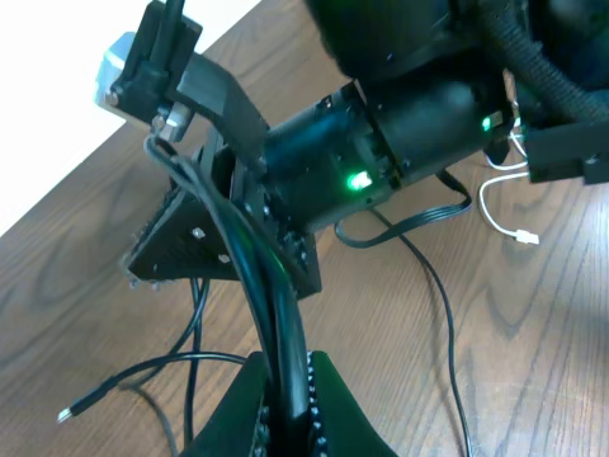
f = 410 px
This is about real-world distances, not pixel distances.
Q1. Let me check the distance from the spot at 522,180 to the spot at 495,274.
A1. Between the spot at 522,180 and the spot at 495,274, the distance is 16.3 cm.

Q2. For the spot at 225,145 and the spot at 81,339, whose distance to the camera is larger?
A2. Of the two, the spot at 225,145 and the spot at 81,339, the farther is the spot at 81,339.

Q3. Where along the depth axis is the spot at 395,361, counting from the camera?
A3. The range from the camera to the spot at 395,361 is 42.9 cm.

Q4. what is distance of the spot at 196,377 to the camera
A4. The image puts the spot at 196,377 at a depth of 40.6 cm.

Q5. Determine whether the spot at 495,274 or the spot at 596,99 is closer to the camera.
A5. Out of the spot at 495,274 and the spot at 596,99, closest to the camera is the spot at 596,99.

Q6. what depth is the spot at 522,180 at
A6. From where the picture was taken, the spot at 522,180 is about 57.3 cm away.

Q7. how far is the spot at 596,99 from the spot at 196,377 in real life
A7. The estimated distance from the spot at 596,99 to the spot at 196,377 is 38.8 cm.

